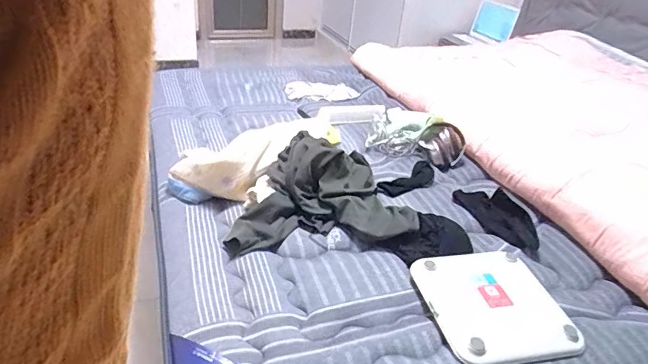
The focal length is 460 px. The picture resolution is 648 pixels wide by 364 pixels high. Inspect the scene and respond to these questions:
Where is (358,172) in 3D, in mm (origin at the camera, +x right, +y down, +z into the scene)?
(86, -23, 1193)

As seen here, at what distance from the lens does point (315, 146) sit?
3.716ft

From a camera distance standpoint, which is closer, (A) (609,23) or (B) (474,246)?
(B) (474,246)

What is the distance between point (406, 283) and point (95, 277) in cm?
81.0

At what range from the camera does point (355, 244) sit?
1.021m

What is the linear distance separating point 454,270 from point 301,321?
316 mm

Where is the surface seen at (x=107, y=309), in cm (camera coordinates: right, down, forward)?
(-7.8, 4.6, 16.1)

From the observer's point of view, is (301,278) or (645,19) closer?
(301,278)

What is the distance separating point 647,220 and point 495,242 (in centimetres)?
40.5

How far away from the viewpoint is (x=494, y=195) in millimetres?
1203

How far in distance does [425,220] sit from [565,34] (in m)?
1.193

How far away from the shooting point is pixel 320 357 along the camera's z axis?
76.7cm

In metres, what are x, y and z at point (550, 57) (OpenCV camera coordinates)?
(0.860, -0.472, 1.812)

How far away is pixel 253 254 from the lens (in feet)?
3.121

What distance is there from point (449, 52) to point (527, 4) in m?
0.545

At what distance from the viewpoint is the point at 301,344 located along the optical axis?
794 millimetres

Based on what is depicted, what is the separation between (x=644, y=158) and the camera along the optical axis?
118.0cm

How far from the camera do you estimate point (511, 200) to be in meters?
1.185

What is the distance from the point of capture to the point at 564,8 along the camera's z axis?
1984 mm

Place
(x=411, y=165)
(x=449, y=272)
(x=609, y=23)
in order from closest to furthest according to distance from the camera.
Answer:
(x=449, y=272) → (x=411, y=165) → (x=609, y=23)

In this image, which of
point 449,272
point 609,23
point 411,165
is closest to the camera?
point 449,272

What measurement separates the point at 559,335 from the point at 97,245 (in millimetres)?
877
